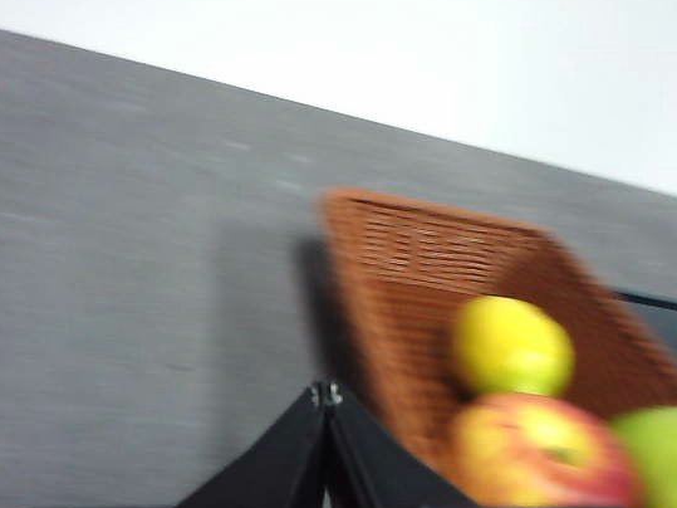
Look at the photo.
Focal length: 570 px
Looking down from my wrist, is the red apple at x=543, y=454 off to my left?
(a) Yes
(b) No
(b) No
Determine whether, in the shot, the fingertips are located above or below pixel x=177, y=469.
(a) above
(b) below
(a) above
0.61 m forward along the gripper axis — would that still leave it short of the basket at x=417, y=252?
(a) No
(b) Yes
(a) No
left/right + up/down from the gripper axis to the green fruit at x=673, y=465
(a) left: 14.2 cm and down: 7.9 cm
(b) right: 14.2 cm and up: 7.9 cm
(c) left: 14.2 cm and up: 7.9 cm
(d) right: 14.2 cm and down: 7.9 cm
(d) right: 14.2 cm and down: 7.9 cm
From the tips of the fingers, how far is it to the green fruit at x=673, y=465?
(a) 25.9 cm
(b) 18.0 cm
(b) 18.0 cm
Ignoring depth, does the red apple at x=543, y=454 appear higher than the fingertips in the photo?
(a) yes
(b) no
(b) no
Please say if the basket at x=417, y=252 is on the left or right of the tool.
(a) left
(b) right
(b) right
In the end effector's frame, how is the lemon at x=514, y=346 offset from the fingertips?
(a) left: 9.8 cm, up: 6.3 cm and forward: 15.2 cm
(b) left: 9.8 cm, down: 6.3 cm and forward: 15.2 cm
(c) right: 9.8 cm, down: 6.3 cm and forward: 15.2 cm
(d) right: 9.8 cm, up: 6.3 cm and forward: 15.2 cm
(c) right: 9.8 cm, down: 6.3 cm and forward: 15.2 cm
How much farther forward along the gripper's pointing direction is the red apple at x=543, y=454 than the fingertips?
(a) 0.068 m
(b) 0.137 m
(a) 0.068 m
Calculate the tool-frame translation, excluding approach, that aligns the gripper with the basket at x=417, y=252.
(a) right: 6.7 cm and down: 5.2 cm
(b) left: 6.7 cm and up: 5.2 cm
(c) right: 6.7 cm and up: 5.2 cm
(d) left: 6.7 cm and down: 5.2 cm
(a) right: 6.7 cm and down: 5.2 cm
